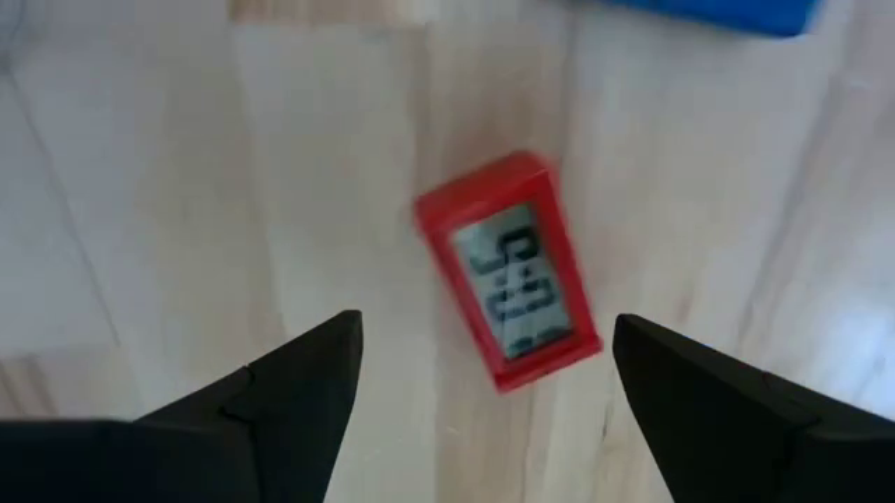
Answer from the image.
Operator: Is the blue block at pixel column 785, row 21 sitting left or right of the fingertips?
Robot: right
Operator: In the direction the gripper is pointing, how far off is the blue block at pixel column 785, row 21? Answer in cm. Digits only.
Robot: 1.8
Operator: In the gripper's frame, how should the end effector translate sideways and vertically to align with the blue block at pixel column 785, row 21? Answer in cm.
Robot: right: 6.6, up: 6.9
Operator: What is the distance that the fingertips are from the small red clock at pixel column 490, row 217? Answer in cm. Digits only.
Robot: 2.9
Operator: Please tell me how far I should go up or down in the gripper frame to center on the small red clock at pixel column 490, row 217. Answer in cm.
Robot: up: 2.4
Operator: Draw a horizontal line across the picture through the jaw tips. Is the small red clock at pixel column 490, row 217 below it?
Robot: no
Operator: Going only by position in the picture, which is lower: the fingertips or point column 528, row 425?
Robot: point column 528, row 425
